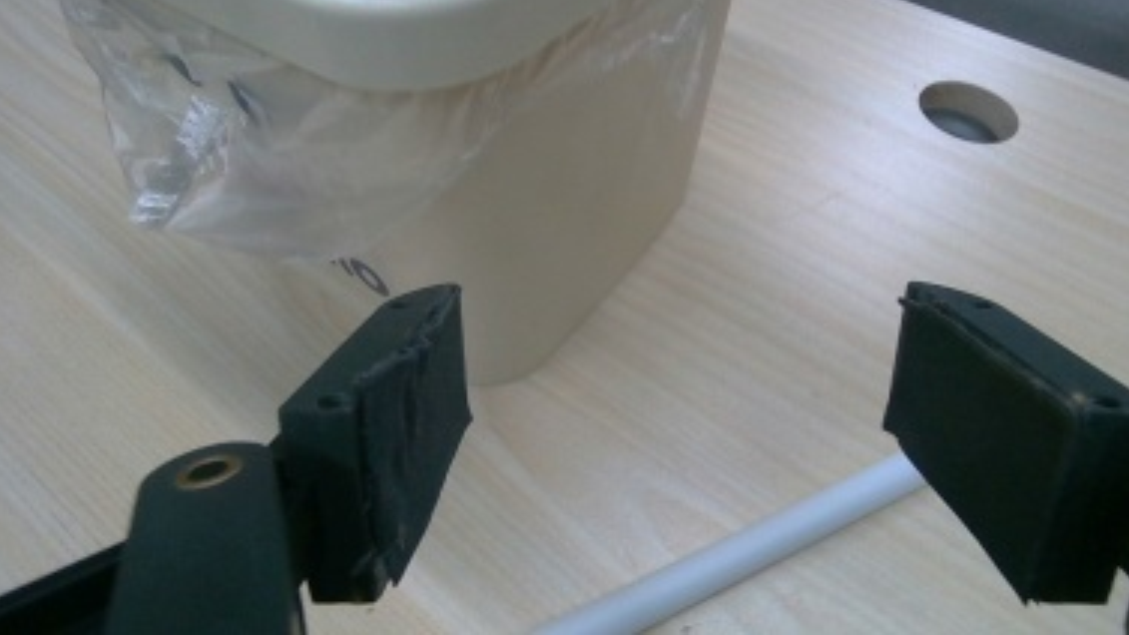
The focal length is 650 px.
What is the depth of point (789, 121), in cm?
31.7
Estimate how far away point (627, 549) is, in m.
0.20
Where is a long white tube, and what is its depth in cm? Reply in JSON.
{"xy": [687, 582], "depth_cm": 19.1}
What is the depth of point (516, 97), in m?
0.14
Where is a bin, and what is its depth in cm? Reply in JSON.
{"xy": [420, 133], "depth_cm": 12.4}
